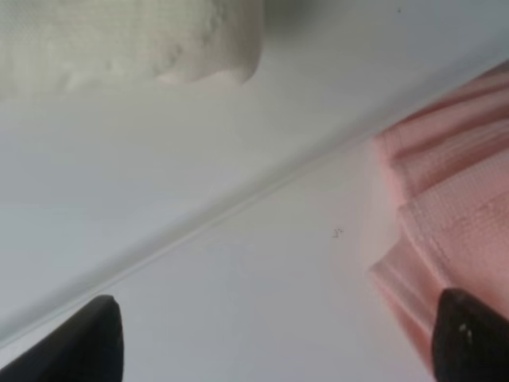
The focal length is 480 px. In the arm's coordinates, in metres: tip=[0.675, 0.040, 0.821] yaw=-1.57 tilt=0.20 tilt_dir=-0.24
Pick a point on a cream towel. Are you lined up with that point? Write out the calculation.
Cream towel: at (128, 40)
Going straight down, the gripper lands at: (256, 221)
Error right in the image ≈ -0.032 m
Error up in the image ≈ 0.067 m
Image right, in the arm's axes = (cos(yaw), sin(yaw)) = (cos(-1.57), sin(-1.57)) = (0.001, -1.000)
Image up, in the arm's axes = (-sin(yaw), cos(yaw)) = (1.000, 0.001)
Move = error right · image right + error up · image up = -0.032 · (0.001, -1.000) + 0.067 · (1.000, 0.001) = (0.067, 0.032) m
Goal = tip + move = (0.675, 0.040) + (0.067, 0.032) = (0.742, 0.072) m
Length of the move = √(0.067² + 0.032²) = 0.074 m
Lined up (within 0.02 m)? 0.074 ≥ 0.02, so no
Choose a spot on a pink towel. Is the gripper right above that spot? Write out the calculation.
Pink towel: at (453, 207)
Going straight down, the gripper lands at: (256, 221)
Error right in the image ≈ 0.084 m
Error up in the image ≈ 0.005 m
Image right, in the arm's axes = (cos(yaw), sin(yaw)) = (cos(-1.57), sin(-1.57)) = (0.001, -1.000)
Image up, in the arm's axes = (-sin(yaw), cos(yaw)) = (1.000, 0.001)
Move = error right · image right + error up · image up = 0.084 · (0.001, -1.000) + 0.005 · (1.000, 0.001) = (0.005, -0.084) m
Goal = tip + move = (0.675, 0.040) + (0.005, -0.084) = (0.680, -0.044) m
Length of the move = √(0.005² + (-0.084)²) = 0.084 m
Lined up (within 0.02 m)? 0.084 ≥ 0.02, so no
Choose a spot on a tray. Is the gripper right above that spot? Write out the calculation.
Tray: at (119, 176)
Going straight down, the gripper lands at: (256, 221)
Error right in the image ≈ -0.055 m
Error up in the image ≈ 0.022 m
Image right, in the arm's axes = (cos(yaw), sin(yaw)) = (cos(-1.57), sin(-1.57)) = (0.001, -1.000)
Image up, in the arm's axes = (-sin(yaw), cos(yaw)) = (1.000, 0.001)
Move = error right · image right + error up · image up = -0.055 · (0.001, -1.000) + 0.022 · (1.000, 0.001) = (0.022, 0.055) m
Goal = tip + move = (0.675, 0.040) + (0.022, 0.055) = (0.697, 0.095) m
Length of the move = √(0.022² + 0.055²) = 0.059 m
Lined up (within 0.02 m)? 0.059 ≥ 0.02, so no
